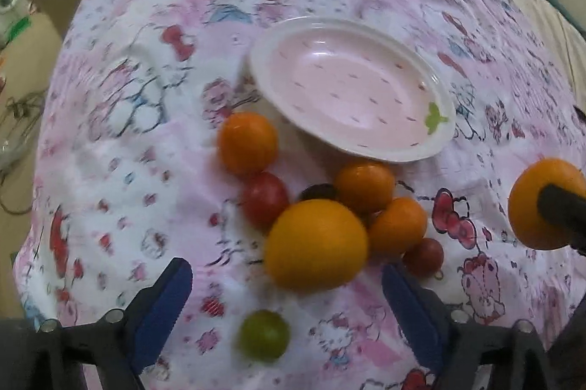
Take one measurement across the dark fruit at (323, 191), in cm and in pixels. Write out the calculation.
Physical size: about 2.5 cm
Edges: (301, 192), (336, 191)
Apparent size = sqrt((336 - 301)^2 + (192 - 191)^2) = 35 px
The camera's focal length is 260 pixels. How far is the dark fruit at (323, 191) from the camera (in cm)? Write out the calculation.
Distance from the camera = focal length * physical size / apparent size = 260 * 2.5 / 35 = 18.6 cm
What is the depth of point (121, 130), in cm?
16.6
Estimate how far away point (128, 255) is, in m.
0.141
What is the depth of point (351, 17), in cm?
26.3
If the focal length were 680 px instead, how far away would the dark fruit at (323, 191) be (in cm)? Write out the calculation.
Distance from the camera = focal length * physical size / apparent size = 680 * 2.5 / 35 = 48.6 cm
